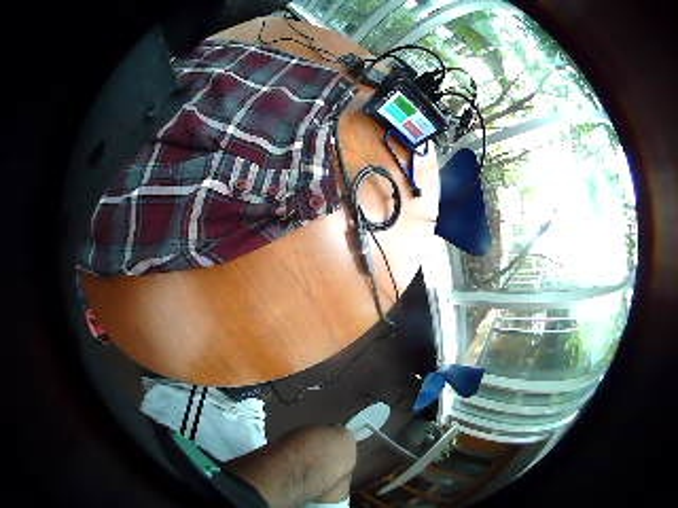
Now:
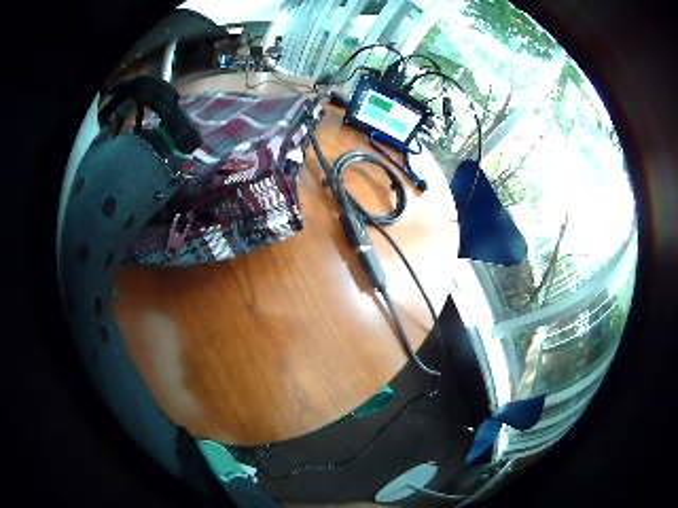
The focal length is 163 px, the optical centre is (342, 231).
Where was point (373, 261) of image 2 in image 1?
[369, 259]
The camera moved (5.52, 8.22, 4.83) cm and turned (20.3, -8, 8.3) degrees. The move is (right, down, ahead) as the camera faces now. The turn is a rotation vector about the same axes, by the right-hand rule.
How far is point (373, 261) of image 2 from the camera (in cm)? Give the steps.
In image 1: (369, 259)
Lens distortion: small
Without the rotation = (369, 259) rotated by (-20.3, 8, -8.3) degrees = (408, 321)
Shift in y = 321 - 261 = 60 px
Pixels from centre = 321 - 231 = 90 px
Depth = (focal length * move down - pixels from centre * move ahead) / shift = (163 * 8.22 - 90 * 4.83) / 60 = (1339.86 - 434.7) / 60 = 905.16 / 60 = 15.1 cm
